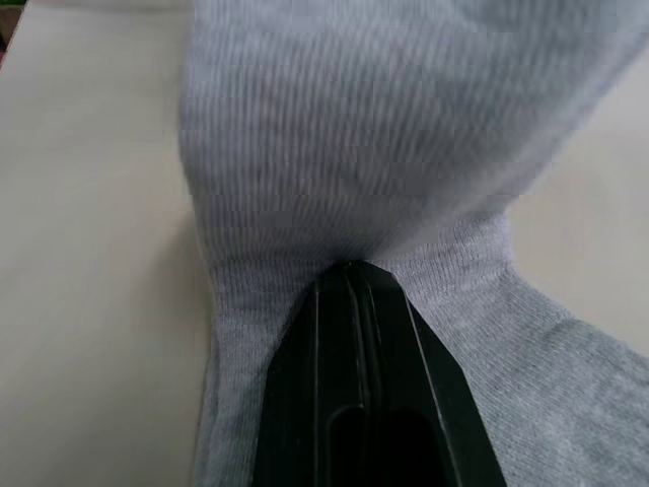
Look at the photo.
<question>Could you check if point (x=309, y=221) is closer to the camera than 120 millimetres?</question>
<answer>yes</answer>
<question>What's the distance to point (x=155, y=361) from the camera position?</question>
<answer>It's roughly 89 millimetres from the lens.</answer>
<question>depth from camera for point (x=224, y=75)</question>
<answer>Maybe 59 millimetres.</answer>
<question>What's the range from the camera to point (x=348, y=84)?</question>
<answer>Roughly 57 millimetres.</answer>
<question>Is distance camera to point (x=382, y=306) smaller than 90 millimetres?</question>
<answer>yes</answer>
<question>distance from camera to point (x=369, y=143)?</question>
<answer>I'd estimate 60 millimetres.</answer>
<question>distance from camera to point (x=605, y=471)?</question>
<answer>Close to 74 millimetres.</answer>
